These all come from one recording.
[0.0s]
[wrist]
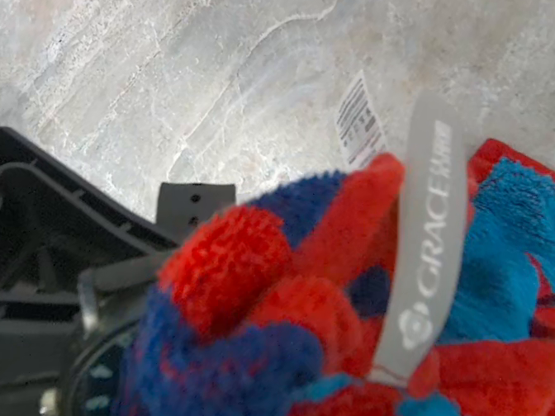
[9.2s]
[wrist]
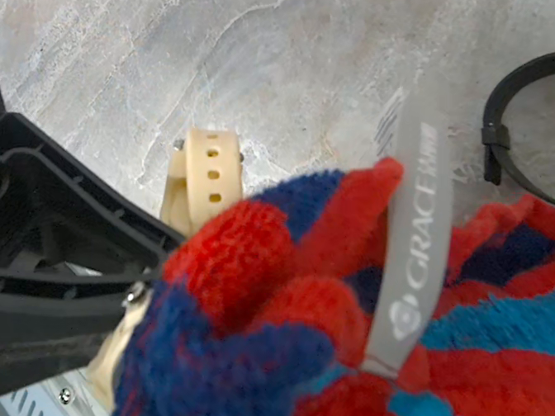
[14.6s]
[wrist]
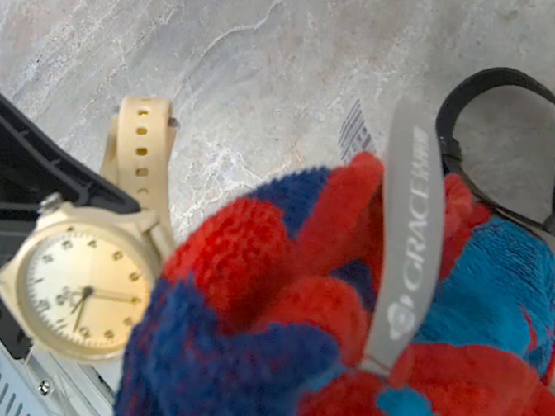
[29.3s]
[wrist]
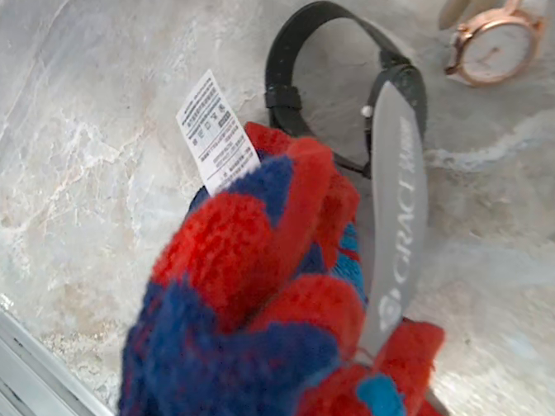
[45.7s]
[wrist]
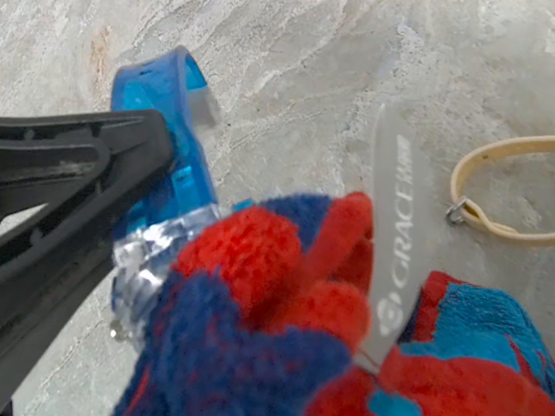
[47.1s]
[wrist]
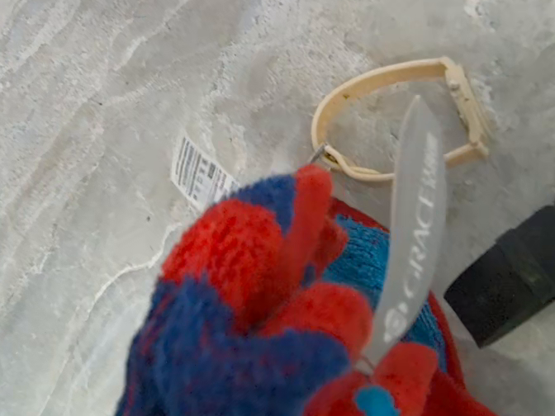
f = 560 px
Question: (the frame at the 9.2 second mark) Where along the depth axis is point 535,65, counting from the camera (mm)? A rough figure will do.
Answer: approx. 245 mm

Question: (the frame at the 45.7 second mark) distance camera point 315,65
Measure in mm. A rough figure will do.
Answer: approx. 348 mm

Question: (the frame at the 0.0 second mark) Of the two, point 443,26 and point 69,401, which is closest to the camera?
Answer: point 69,401

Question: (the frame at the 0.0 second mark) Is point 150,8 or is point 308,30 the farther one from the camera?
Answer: point 150,8

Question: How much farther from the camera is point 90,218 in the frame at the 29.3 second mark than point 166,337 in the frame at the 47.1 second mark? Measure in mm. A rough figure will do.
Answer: 252 mm

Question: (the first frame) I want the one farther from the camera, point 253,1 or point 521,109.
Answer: point 253,1

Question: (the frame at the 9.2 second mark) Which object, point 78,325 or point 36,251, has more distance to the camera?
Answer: point 36,251

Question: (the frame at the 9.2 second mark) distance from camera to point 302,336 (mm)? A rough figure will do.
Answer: approx. 80 mm

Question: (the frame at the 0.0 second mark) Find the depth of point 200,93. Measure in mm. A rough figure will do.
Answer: approx. 335 mm

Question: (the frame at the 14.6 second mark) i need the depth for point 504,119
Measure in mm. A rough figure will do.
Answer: approx. 282 mm

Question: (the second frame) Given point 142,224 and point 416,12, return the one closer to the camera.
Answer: point 142,224

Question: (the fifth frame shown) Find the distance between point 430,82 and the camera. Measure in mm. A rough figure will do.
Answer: approx. 318 mm

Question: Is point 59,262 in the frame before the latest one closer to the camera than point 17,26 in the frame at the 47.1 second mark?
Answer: yes

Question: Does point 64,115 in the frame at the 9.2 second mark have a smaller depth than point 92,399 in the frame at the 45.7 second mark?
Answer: no

